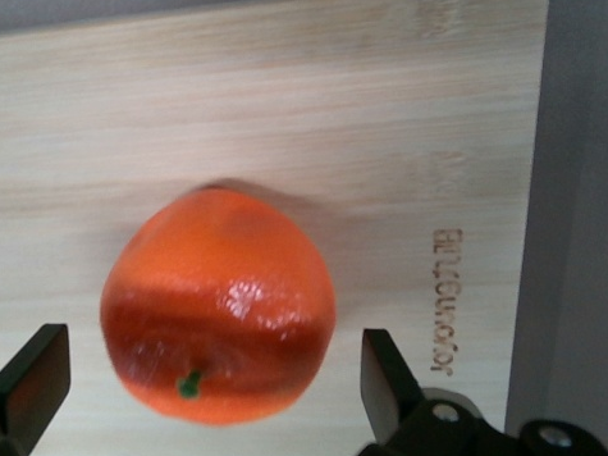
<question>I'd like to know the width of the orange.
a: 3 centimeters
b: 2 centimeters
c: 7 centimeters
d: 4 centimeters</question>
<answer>c</answer>
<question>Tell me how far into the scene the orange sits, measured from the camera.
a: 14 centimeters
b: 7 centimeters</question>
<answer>a</answer>
